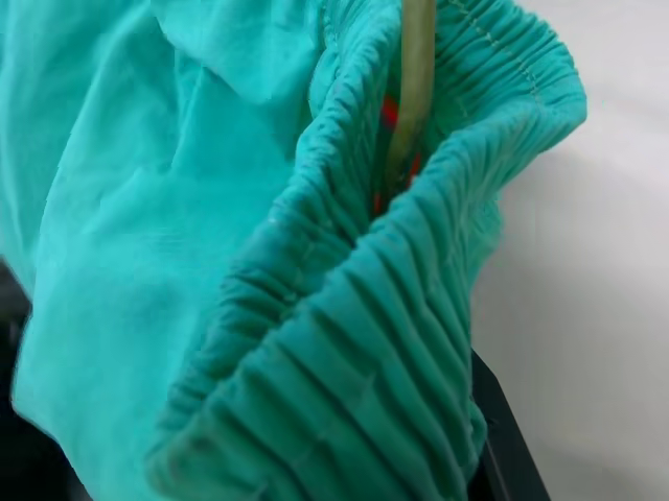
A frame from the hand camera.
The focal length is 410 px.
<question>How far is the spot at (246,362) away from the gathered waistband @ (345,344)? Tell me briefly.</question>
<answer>0.6 inches or so.</answer>
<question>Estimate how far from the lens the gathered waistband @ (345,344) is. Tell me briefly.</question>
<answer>It's about 2.3 inches away.</answer>
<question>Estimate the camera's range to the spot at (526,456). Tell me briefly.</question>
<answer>About 2.4 inches.</answer>
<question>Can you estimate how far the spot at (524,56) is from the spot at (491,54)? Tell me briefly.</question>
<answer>Roughly 0.2 inches in a straight line.</answer>
